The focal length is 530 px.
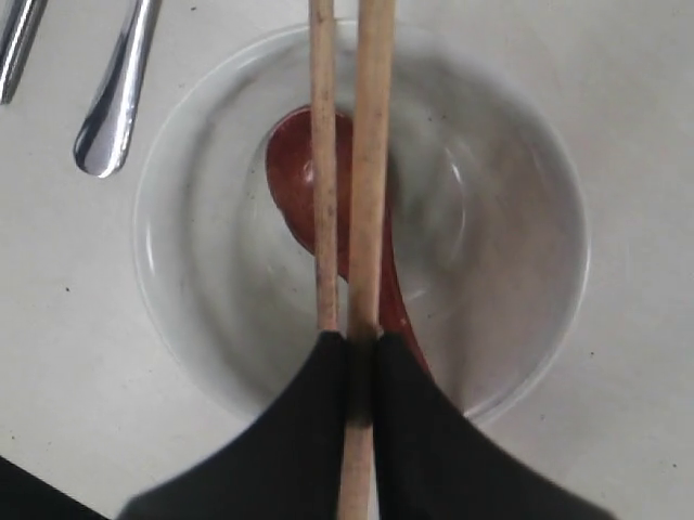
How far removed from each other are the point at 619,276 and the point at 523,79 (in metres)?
0.081

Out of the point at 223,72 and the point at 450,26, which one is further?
the point at 450,26

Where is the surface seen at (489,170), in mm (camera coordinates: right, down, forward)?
(47, -22, 174)

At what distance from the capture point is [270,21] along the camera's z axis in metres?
0.189

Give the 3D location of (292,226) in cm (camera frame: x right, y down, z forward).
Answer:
(-1.9, -0.4, 18.4)

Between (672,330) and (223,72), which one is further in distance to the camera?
(672,330)

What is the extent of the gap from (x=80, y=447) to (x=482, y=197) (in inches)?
8.56

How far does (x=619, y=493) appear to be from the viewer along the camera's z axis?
0.734 ft

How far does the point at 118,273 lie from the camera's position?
8.86 inches

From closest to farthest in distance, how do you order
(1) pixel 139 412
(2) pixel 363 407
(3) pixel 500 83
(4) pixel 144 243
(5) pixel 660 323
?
(2) pixel 363 407, (3) pixel 500 83, (4) pixel 144 243, (5) pixel 660 323, (1) pixel 139 412

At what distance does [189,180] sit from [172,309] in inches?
1.59

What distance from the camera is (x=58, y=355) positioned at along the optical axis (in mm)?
241

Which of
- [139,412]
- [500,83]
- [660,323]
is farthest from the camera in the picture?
[139,412]

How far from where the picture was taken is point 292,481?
61 millimetres

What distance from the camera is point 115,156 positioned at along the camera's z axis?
210 millimetres

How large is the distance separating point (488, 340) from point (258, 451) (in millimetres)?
119

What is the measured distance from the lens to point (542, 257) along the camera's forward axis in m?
0.156

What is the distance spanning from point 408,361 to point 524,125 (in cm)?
7.4

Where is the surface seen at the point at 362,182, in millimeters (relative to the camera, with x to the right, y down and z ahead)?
(3, -12, 110)

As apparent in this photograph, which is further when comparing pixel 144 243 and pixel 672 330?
pixel 672 330

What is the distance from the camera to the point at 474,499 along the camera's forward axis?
0.190 ft

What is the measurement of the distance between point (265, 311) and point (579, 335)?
0.120 meters

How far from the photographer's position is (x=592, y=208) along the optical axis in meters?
0.192
